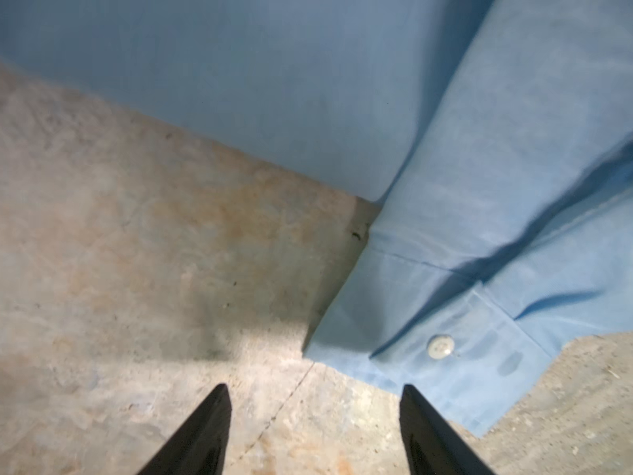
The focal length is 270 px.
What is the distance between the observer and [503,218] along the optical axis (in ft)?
0.293

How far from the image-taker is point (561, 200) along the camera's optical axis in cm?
8.7

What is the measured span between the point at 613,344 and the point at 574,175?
4.51 inches

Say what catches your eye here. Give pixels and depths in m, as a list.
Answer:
- cuff [453, 357]: 0.112 m

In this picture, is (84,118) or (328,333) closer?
(84,118)

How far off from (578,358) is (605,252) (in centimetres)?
7.9

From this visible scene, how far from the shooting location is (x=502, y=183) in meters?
0.085

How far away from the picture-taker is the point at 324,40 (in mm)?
77

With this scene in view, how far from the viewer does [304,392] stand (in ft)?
0.387

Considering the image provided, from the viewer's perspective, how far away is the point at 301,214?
0.315 ft

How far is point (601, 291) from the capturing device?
9.9cm

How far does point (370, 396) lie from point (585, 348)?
11.3 cm

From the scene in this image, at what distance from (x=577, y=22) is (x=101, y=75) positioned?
0.128m

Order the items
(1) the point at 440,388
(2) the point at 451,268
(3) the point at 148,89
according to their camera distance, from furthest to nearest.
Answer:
1. (1) the point at 440,388
2. (2) the point at 451,268
3. (3) the point at 148,89

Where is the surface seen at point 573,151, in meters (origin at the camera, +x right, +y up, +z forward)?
(0.076, 0.024, 0.080)

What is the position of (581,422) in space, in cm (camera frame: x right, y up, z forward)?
(15.2, -9.9, 15.1)

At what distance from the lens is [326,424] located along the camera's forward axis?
0.410ft

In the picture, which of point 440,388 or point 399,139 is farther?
point 440,388
